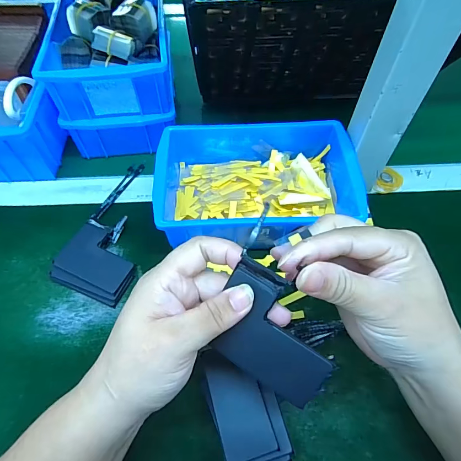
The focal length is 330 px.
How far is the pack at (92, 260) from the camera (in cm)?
34.3
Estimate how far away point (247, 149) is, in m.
0.332
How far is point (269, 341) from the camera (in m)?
0.196
